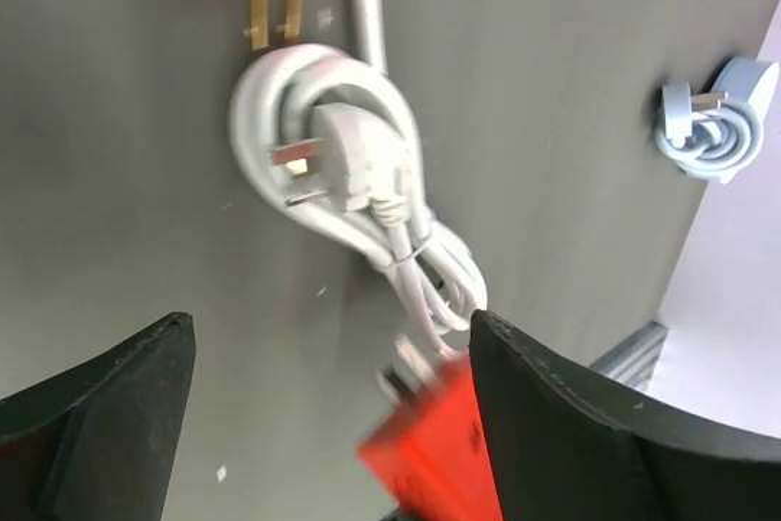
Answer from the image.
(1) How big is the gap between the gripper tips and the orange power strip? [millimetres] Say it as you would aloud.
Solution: Sixty-seven millimetres
